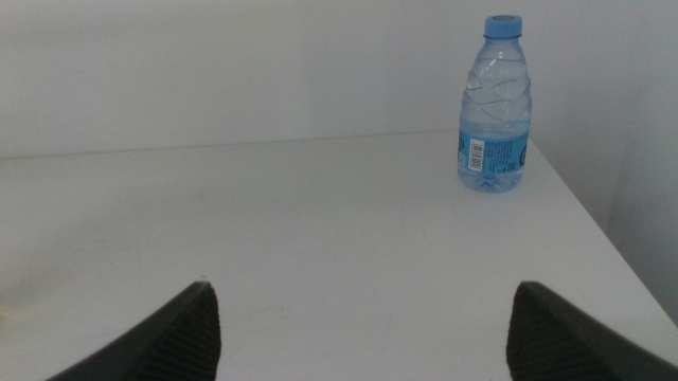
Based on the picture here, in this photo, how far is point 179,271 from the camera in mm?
412

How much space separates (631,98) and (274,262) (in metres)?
0.491

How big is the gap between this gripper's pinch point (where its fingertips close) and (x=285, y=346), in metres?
0.232

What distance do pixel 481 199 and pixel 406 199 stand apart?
2.93 inches

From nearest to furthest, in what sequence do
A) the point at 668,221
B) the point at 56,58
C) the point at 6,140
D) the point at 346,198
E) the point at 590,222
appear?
the point at 590,222, the point at 346,198, the point at 668,221, the point at 56,58, the point at 6,140

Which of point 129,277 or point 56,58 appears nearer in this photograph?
point 129,277

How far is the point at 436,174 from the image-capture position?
53.2cm

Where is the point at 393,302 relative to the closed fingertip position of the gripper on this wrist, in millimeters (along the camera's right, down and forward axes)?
(35, 54, 246)

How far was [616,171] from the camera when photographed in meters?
0.650

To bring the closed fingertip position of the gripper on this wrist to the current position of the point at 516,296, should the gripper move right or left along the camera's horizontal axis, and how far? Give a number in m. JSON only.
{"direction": "right", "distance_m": 0.035}

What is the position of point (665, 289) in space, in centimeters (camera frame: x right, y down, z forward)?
(37.4, 11.5, 55.0)

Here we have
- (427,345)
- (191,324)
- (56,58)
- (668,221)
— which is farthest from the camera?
(56,58)

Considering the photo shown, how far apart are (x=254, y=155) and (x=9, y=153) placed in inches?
14.12

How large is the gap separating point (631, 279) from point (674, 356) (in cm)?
7.6

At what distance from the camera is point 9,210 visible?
50.8 centimetres

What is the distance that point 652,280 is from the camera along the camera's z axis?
57.8cm

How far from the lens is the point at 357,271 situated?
397 millimetres

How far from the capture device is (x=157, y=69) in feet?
1.958

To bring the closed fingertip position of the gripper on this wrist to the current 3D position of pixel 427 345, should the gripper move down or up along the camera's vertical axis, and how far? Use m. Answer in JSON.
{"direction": "down", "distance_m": 0.074}

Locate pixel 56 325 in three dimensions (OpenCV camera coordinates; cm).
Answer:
(-21.3, 10.3, 36.3)

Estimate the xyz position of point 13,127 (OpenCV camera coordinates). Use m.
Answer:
(-0.437, -0.083, 0.644)

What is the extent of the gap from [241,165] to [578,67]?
0.424 meters

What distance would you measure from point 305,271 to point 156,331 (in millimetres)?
315

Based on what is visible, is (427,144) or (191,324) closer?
(191,324)

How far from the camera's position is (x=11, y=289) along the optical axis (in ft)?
1.316

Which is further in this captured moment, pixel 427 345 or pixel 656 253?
pixel 656 253

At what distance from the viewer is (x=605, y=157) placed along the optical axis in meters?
0.643
